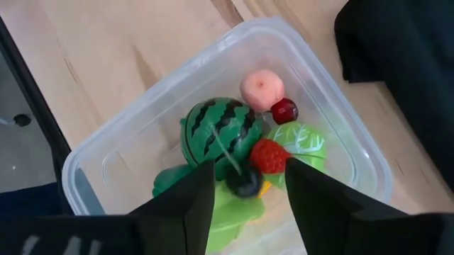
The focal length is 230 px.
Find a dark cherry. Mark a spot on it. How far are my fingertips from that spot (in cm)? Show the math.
Where the fingertips would meet: at (253, 167), depth ≈ 10.9 cm
Dark cherry: at (245, 181), depth ≈ 14.3 cm
Forward = object depth − fingertip depth = 14.3 − 10.9 = 3.4 cm
Right of the fingertips ≈ -0.2 cm
Down from the fingertips ≈ 1.5 cm
Straight-line distance = √(forward² + right² + down²) = √(3.4² + (-0.2)² + 1.5²) = 3.7 cm
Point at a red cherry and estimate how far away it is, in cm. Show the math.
Location: (284, 110)
Opposite edges: (272, 114), (295, 107)
Apparent size = √((295 − 272)² + (114 − 107)²) = 24 px
Physical size ≈ 1.9 cm
Depth = focal length × physical size ÷ apparent size = 230 × 1.9 ÷ 24 = 18.2 cm
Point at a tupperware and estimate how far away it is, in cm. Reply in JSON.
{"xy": [114, 166], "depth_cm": 22.7}
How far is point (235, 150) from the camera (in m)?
0.15
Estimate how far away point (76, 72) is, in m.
0.24
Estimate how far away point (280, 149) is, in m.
0.15
